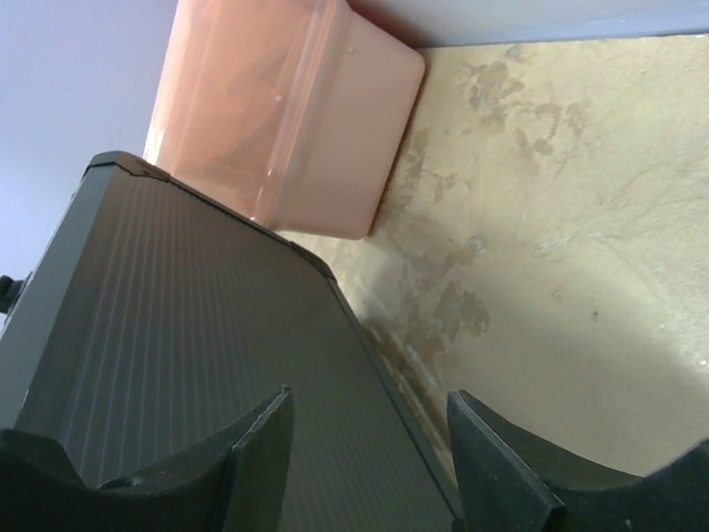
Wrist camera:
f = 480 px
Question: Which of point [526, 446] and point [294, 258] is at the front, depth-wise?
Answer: point [526, 446]

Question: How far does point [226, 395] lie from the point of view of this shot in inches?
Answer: 8.2 inches

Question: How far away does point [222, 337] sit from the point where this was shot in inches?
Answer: 9.5 inches

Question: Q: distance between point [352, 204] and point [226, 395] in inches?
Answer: 11.1 inches

